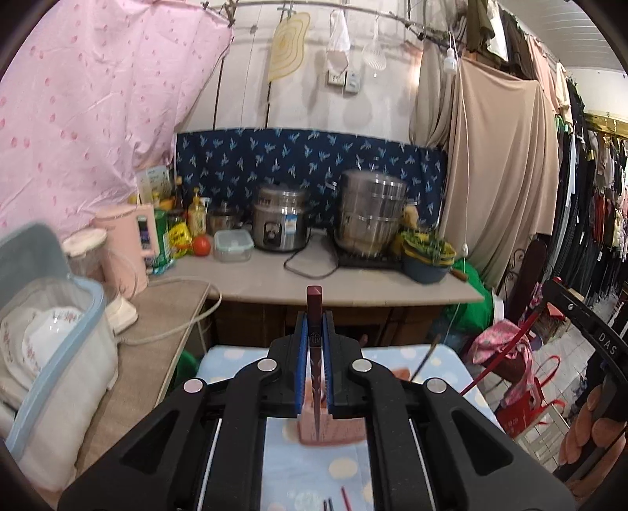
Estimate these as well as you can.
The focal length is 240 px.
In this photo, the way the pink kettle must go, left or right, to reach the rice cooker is right.
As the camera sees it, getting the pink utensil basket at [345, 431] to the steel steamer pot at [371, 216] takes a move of 0.16 meters to the right, 0.43 meters up and 0.55 meters forward.
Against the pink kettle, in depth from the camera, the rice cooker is farther.
